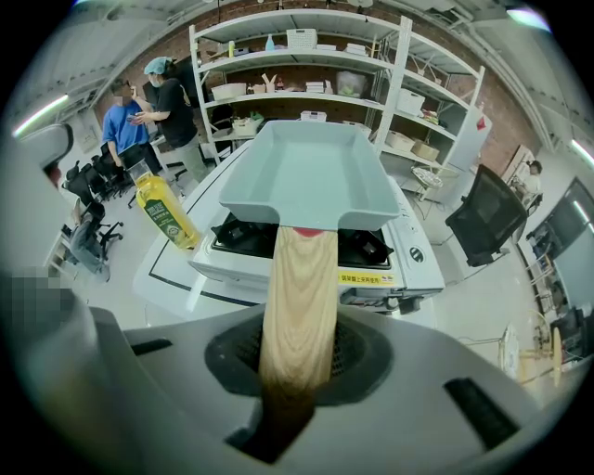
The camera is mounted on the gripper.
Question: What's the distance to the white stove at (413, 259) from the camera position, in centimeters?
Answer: Approx. 15.1cm

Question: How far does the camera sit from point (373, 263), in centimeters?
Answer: Approx. 15.0cm

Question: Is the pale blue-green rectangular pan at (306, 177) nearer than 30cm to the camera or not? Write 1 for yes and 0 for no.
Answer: 1

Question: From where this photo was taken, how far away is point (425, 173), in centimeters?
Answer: Approx. 125.2cm

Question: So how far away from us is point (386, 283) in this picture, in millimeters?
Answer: Approx. 136mm

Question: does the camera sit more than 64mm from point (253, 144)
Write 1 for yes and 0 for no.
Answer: 1

